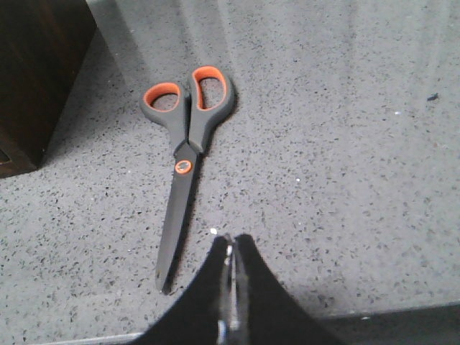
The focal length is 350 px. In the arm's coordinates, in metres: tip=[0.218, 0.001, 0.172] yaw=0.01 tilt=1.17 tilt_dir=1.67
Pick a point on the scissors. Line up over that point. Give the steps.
Scissors: pixel (190, 125)
Going straight down, the gripper lands at: (265, 333)
Offset right in the image ≈ -0.041 m
Offset up in the image ≈ 0.145 m
Image right, in the arm's axes = (cos(yaw), sin(yaw)) = (cos(0.01), sin(0.01)) = (1.000, 0.010)
Image up, in the arm's axes = (-sin(yaw), cos(yaw)) = (-0.010, 1.000)
Move = offset right * image right + offset up * image up = -0.041 * (1.000, 0.010) + 0.145 * (-0.010, 1.000) = (-0.042, 0.145) m
Target = tip + move = (0.218, 0.001) + (-0.042, 0.145) = (0.176, 0.146) m
Distance to move = sqrt((-0.042)^2 + 0.145^2) = 0.151 m
Lined up before the move (within 0.02 m)? 0.151 >= 0.02, so no
